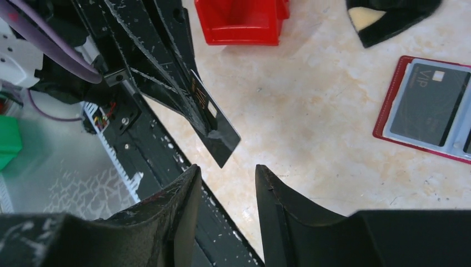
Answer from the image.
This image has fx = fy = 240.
- Which way, and how far, should the hand shift sideways to be centered on the card holder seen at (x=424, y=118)?
- 217 mm to the right.
- How far off are the gripper fingertips from the black VIP credit card seen at (x=435, y=85)?
- About 267 mm.
- gap between jaw tips and the red bin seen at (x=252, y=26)?
- About 253 mm.
- Tell me how much farther the gripper must advance to line up with the card holder.
- About 106 mm.
